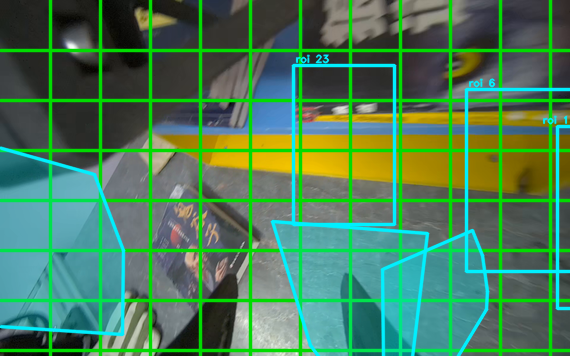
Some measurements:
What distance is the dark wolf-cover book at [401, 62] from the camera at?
Roughly 135 millimetres.

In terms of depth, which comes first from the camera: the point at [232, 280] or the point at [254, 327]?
The point at [232, 280] is in front.

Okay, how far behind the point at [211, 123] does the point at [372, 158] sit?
68 millimetres, approximately.

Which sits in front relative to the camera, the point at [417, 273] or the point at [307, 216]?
The point at [417, 273] is nearer the lens.

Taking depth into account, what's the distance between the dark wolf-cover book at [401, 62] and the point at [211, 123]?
Around 191 millimetres, point to point.

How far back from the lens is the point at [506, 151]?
Somewhere near 237 millimetres.

